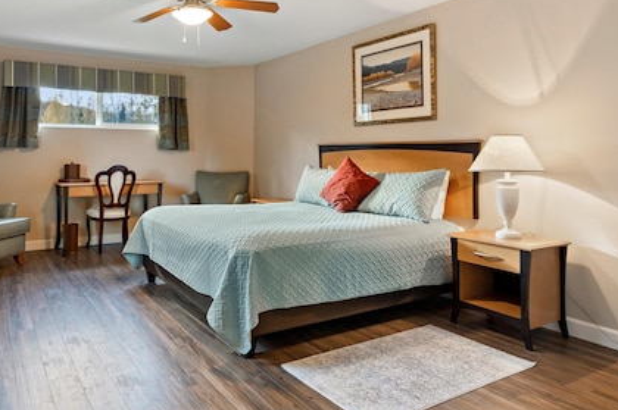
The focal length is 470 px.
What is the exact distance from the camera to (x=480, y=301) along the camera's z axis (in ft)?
10.9

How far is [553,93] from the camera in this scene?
3.26 m

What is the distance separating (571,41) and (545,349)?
75.5 inches

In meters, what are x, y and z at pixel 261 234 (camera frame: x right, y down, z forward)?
(-0.30, 0.17, 2.79)

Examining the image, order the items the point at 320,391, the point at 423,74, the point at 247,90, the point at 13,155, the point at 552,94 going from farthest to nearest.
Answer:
the point at 247,90
the point at 13,155
the point at 423,74
the point at 552,94
the point at 320,391

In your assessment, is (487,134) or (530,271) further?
(487,134)

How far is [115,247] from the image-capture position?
5.47 meters

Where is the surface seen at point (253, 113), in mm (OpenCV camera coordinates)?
(-777, -1265, 6320)

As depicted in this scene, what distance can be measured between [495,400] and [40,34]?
15.9ft

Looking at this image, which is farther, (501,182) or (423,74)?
(423,74)

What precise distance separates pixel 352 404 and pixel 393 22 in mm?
3330

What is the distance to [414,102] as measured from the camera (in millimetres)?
4170

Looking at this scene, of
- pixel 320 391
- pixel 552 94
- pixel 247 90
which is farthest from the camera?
pixel 247 90

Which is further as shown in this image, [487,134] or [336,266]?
[487,134]

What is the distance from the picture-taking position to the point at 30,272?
418cm

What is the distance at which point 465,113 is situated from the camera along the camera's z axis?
3805 mm

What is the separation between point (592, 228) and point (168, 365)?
8.83 ft

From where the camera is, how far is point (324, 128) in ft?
16.8

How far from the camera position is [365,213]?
3849 mm

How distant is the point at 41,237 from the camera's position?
5218mm

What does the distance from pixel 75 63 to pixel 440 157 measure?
428 centimetres

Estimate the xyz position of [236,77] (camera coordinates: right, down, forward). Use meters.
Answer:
(-1.01, -1.76, 6.23)

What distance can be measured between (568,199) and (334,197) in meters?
1.66
